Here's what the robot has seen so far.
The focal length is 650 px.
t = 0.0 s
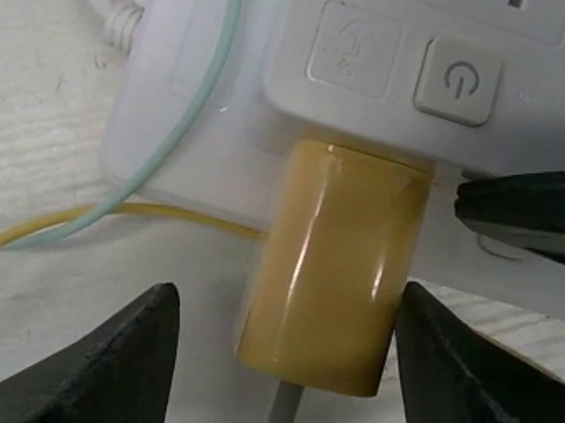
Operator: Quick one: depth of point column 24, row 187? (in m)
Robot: 0.18
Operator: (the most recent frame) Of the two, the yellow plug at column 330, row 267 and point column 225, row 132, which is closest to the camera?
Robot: yellow plug at column 330, row 267
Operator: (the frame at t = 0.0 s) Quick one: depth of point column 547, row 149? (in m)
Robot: 0.10
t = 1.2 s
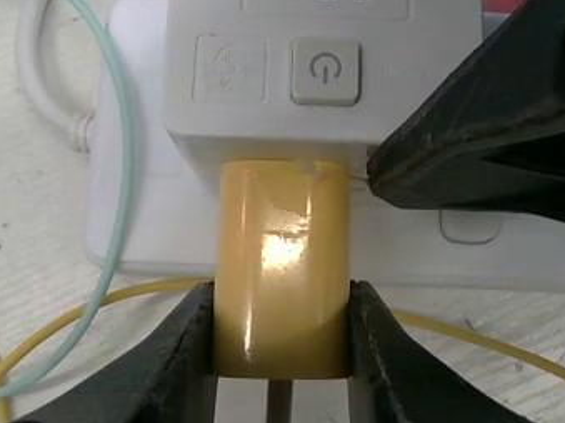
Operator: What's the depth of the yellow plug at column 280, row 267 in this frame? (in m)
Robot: 0.13
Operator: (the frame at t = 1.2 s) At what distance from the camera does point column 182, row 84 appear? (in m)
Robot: 0.12
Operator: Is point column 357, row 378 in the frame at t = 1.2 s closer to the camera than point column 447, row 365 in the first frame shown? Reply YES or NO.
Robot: NO
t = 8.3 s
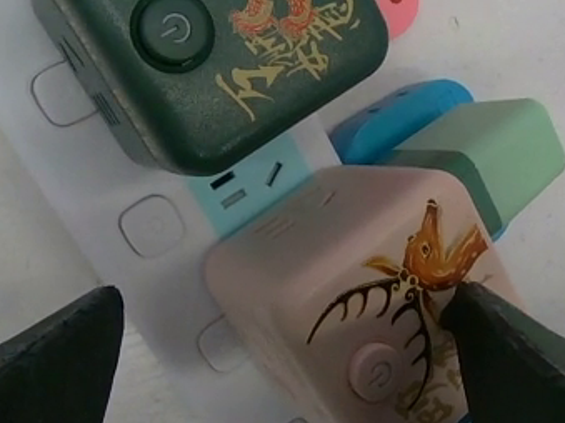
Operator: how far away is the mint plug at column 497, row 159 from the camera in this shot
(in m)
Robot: 0.17
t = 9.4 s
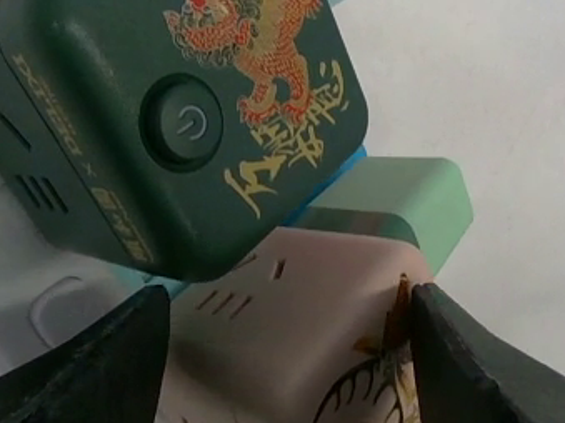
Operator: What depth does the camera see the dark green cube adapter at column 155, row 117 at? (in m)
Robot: 0.11
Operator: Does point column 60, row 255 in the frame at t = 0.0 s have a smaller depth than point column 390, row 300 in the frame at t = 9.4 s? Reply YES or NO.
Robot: NO
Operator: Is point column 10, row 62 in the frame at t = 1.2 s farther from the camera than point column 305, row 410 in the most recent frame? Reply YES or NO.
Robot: YES
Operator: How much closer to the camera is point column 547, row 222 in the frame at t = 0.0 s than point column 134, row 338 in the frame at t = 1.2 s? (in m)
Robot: 0.11
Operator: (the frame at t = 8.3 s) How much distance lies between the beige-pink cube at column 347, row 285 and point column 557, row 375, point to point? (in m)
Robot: 0.06
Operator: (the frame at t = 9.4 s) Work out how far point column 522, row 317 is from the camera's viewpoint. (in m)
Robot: 0.34
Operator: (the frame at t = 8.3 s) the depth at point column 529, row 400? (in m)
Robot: 0.10
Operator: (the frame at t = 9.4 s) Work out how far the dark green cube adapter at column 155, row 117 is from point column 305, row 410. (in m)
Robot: 0.06
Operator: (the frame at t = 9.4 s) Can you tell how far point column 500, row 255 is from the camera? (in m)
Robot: 0.32
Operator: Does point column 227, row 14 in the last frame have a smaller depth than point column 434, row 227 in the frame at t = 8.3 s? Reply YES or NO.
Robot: YES
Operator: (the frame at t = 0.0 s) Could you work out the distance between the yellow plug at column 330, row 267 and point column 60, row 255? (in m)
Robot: 0.10
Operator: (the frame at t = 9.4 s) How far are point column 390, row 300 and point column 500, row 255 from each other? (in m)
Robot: 0.21
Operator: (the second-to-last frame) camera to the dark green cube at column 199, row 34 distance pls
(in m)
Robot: 0.12
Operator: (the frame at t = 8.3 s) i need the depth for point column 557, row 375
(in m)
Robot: 0.09
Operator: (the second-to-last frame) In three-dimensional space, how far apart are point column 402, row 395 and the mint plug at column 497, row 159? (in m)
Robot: 0.07
